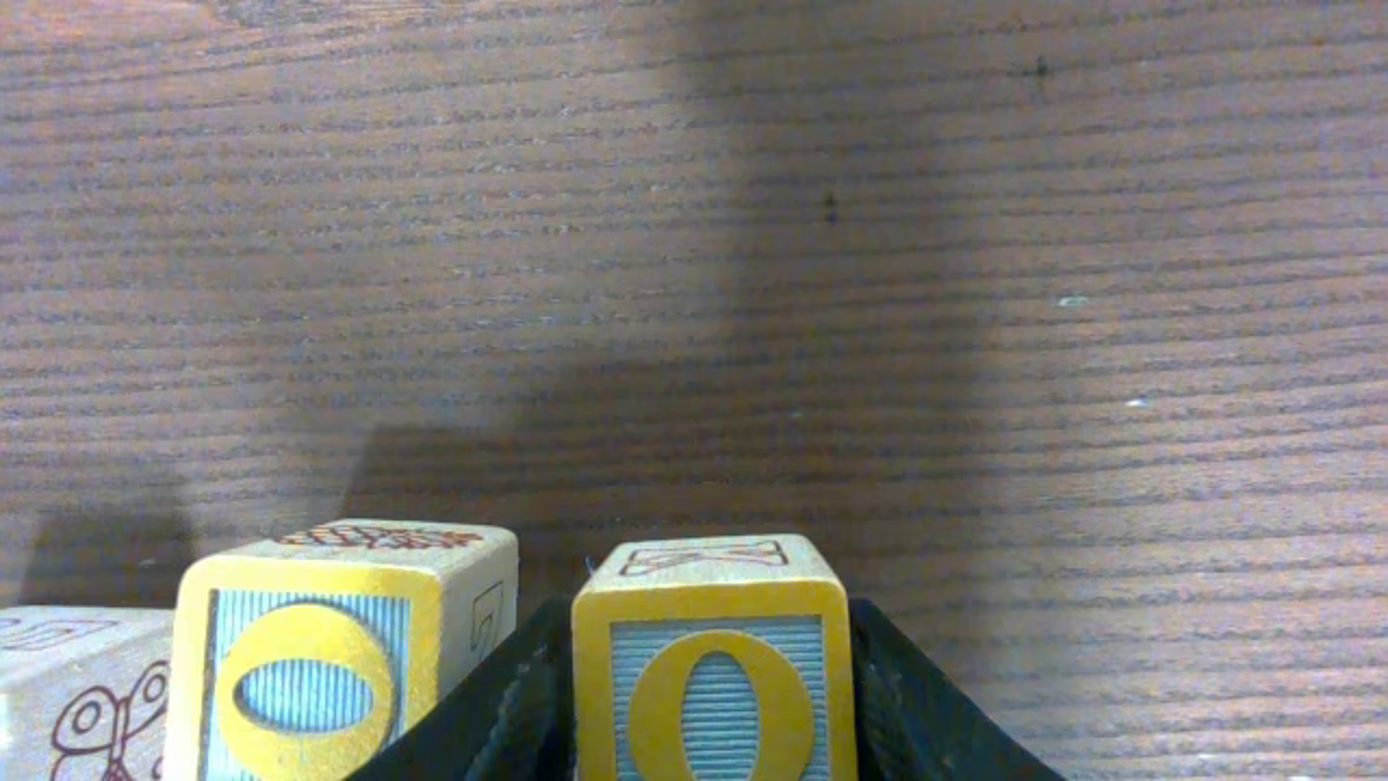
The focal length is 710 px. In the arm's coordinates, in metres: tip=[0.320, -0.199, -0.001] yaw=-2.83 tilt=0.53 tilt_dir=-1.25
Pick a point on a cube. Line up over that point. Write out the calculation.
Cube: pixel (710, 617)
Spot straight below the gripper: (692, 640)
Offset right in the image ≈ 0.003 m
Offset up in the image ≈ 0.009 m
Image right, in the arm's axes = (cos(yaw), sin(yaw)) = (cos(-2.83), sin(-2.83)) = (-0.952, -0.307)
Image up, in the arm's axes = (-sin(yaw), cos(yaw)) = (0.307, -0.952)
Move = offset right * image right + offset up * image up = 0.003 * (-0.952, -0.307) + 0.009 * (0.307, -0.952) = (0.000, -0.009) m
Goal = tip + move = (0.320, -0.199) + (0.000, -0.009) = (0.320, -0.208) m
Distance to move = sqrt(0.000^2 + (-0.009)^2) = 0.009 m
Lined up to begin with (within 0.02 m)? 0.009 < 0.02, so yes
